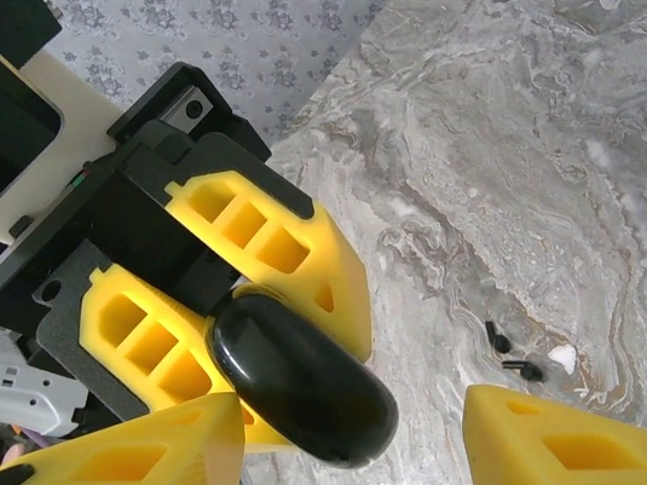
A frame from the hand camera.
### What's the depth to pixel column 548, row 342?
~0.355 m

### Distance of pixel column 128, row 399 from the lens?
~0.111 m

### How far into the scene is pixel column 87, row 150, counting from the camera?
~0.142 m

